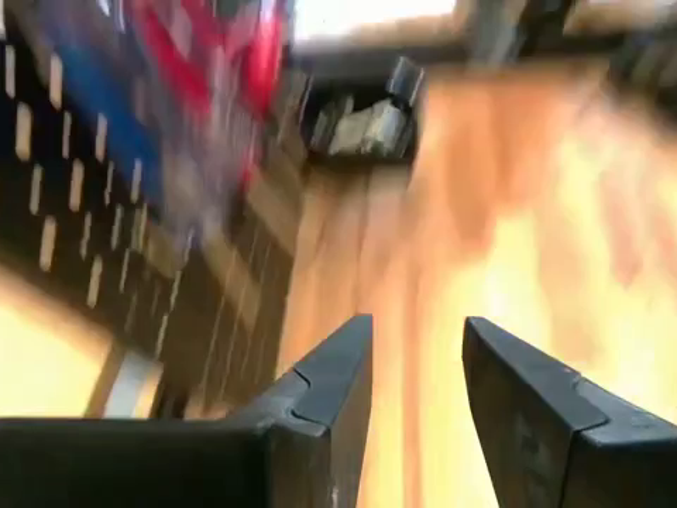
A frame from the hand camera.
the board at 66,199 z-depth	15.9 cm
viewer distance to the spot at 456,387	36.7 cm
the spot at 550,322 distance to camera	38.4 cm
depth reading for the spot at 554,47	54.2 cm
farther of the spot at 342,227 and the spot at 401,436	The spot at 342,227
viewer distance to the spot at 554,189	46.0 cm
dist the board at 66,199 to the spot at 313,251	31.3 cm
